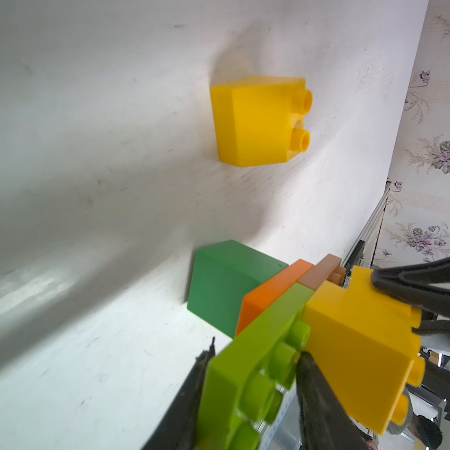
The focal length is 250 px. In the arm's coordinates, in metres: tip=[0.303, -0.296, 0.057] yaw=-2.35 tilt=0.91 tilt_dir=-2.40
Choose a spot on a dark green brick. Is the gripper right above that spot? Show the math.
Dark green brick: at (230, 284)
Where the gripper would land: (171, 298)
Gap right in the image ≈ 0.020 m
Gap up in the image ≈ 0.006 m
Image right, in the arm's axes = (cos(yaw), sin(yaw)) = (cos(-2.35), sin(-2.35)) = (-0.703, -0.711)
Image up, in the arm's axes = (-sin(yaw), cos(yaw)) = (0.711, -0.703)
Move = gap right · image right + gap up · image up = 0.020 · (-0.703, -0.711) + 0.006 · (0.711, -0.703) = (-0.010, -0.018) m
Target = tip + move = (0.303, -0.296) + (-0.010, -0.018) = (0.293, -0.314) m
Length of the move = √((-0.010)² + (-0.018)²) = 0.021 m
Lined up (within 0.02 m)? 0.021 ≥ 0.02, so no
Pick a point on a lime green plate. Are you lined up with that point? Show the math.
Lime green plate: at (250, 374)
Where the gripper would land: (171, 298)
Gap right in the image ≈ -0.016 m (measured in the arm's xy plane; from this camera angle, the point appears right of the landing spot)
Gap up in the image ≈ 0.026 m (measured in the arm's xy plane; from this camera angle, the point appears below the landing spot)
Image right, in the arm's axes = (cos(yaw), sin(yaw)) = (cos(-2.35), sin(-2.35)) = (-0.703, -0.711)
Image up, in the arm's axes = (-sin(yaw), cos(yaw)) = (0.711, -0.703)
Move = gap right · image right + gap up · image up = -0.016 · (-0.703, -0.711) + 0.026 · (0.711, -0.703) = (0.030, -0.007) m
Target = tip + move = (0.303, -0.296) + (0.030, -0.007) = (0.333, -0.303) m
Length of the move = √(0.030² + (-0.007)²) = 0.031 m
Lined up (within 0.02 m)? 0.031 ≥ 0.02, so no
